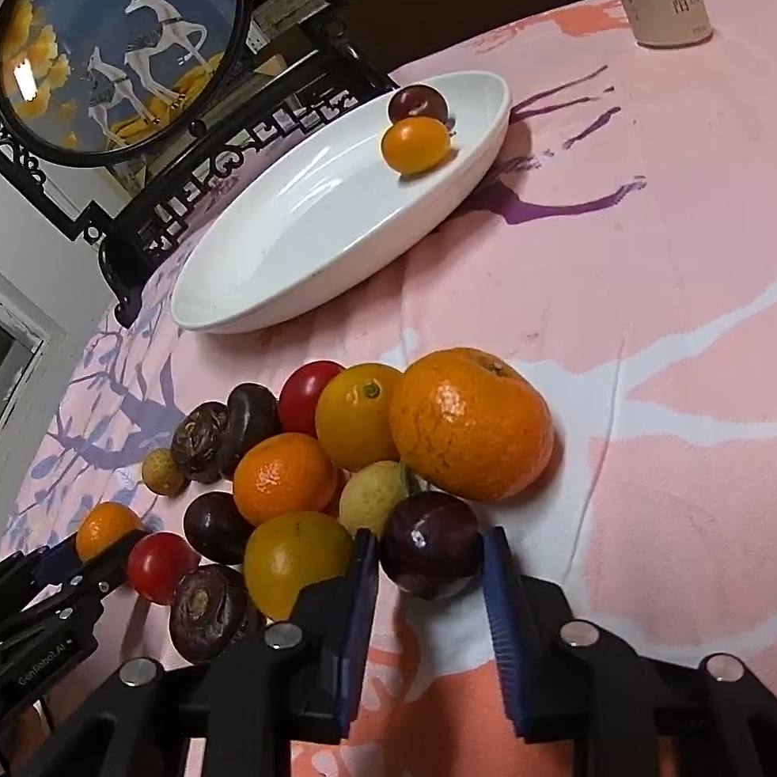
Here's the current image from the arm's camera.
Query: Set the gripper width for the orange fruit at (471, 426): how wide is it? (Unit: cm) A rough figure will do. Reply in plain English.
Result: The physical width of the orange fruit at (471, 426) comes out to 4 centimeters.
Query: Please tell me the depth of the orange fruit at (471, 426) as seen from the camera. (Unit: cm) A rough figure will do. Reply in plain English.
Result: From where the picture was taken, the orange fruit at (471, 426) is about 12 centimeters away.
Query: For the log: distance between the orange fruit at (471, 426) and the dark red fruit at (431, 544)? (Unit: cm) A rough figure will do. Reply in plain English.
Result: The distance of the orange fruit at (471, 426) from the dark red fruit at (431, 544) is about 3 centimeters.
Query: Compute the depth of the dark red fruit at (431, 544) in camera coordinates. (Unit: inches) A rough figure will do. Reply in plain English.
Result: The estimated depth of the dark red fruit at (431, 544) from the camera is 5 inches.
